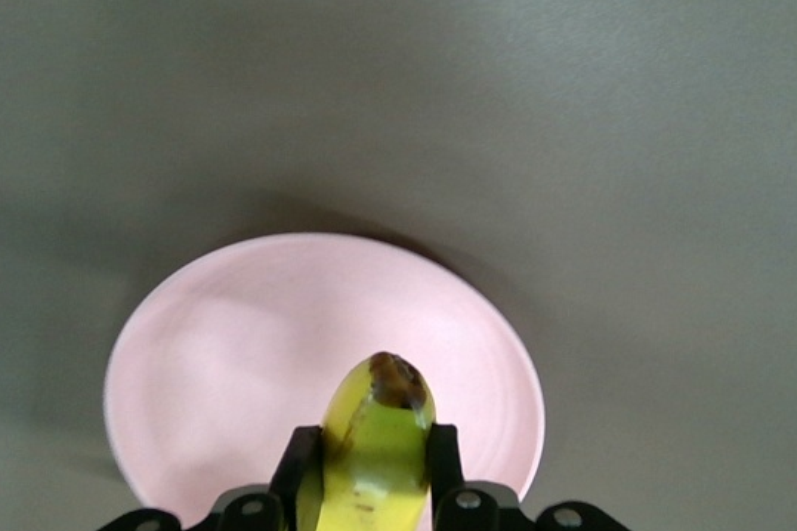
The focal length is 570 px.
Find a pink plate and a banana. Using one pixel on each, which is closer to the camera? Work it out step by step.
Pink plate: at (232, 357), depth ≈ 26.3 cm
Banana: at (380, 414), depth ≈ 14.3 cm
Comparison: 14.3 < 26.3
Closer: banana
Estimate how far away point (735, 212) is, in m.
0.24
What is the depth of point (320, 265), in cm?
24.2
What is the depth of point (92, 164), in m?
0.24
